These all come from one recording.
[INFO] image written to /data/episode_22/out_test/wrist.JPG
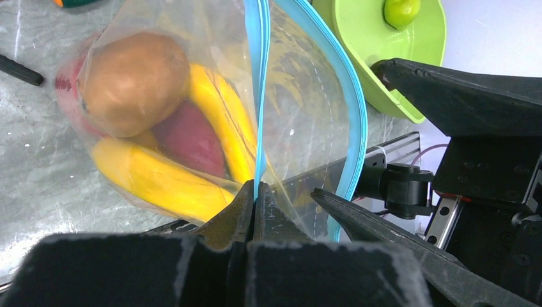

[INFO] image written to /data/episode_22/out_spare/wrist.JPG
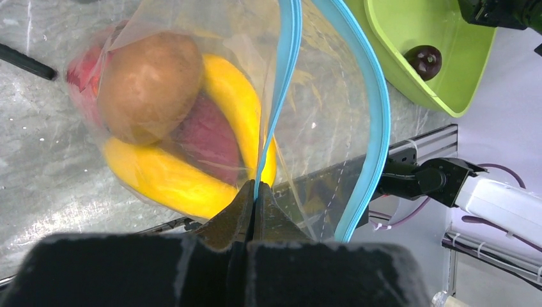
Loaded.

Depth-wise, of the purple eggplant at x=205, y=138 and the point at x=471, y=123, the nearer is the purple eggplant at x=205, y=138.
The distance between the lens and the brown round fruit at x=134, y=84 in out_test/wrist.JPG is 19.6 cm.
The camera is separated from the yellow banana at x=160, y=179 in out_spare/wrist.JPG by 20.5 cm.
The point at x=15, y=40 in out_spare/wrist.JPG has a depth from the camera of 22.9 cm.
